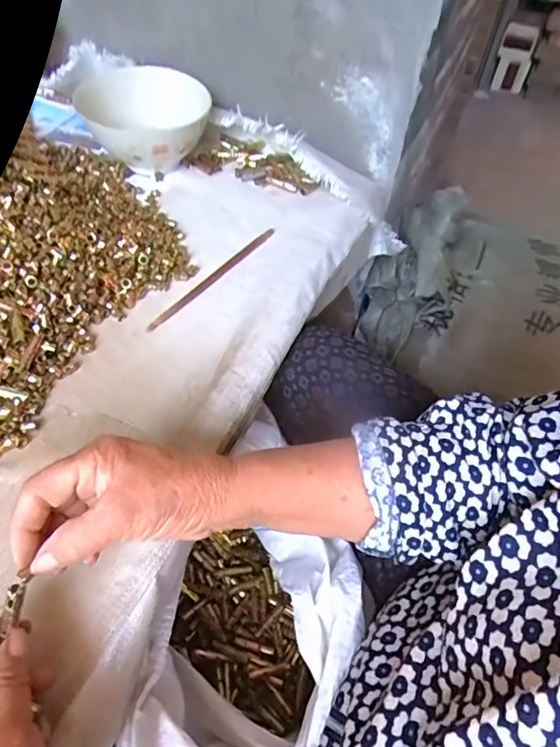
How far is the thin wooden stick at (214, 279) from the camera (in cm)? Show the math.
Opposite edges: (147, 330), (273, 230)
Real span ≈ 16.3 cm
Span in the image = √((273 − 147)² + (330 − 230)²) = 161 px
Focal length ≈ 490 px
Distance from the camera = focal length × real span ÷ span in the image = 490 × 16.3 ÷ 161 = 49.6 cm
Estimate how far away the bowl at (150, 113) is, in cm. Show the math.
Opposite edges: (72, 103), (211, 103)
Real span ≈ 16.2 cm
Span in the image = 211 − 72 = 139 px
Distance from the camera = focal length × real span ÷ span in the image = 490 × 16.2 ÷ 139 = 57.1 cm
